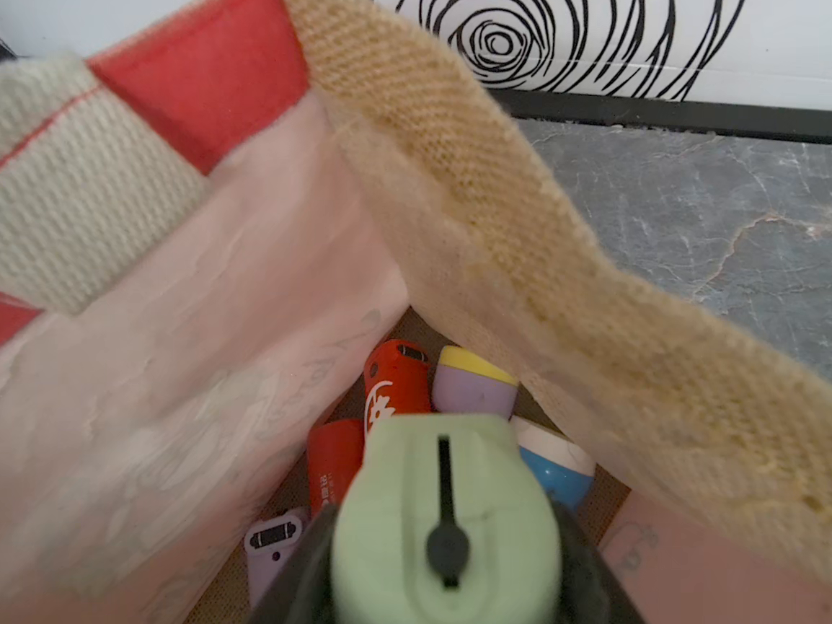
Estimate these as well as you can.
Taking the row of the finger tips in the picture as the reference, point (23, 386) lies above it.
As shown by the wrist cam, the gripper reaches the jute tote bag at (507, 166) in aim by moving up.
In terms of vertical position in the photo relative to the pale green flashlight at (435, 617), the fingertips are further up.
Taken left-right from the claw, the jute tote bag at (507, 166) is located 1.0 cm to the right.
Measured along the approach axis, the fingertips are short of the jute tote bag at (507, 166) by 1.1 cm.
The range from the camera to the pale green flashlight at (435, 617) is 6.5 cm.
